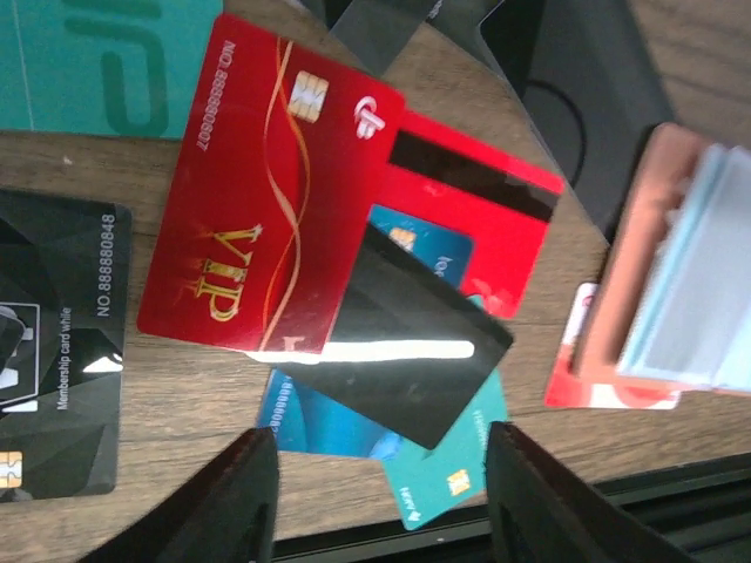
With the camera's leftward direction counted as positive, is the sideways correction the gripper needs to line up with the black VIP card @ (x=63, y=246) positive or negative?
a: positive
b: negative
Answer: a
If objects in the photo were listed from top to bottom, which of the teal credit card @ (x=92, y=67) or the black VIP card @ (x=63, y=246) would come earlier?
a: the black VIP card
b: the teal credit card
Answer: b
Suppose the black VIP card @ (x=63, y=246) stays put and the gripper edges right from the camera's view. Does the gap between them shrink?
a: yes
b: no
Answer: b
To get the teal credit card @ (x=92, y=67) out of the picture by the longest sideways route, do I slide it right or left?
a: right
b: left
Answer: a
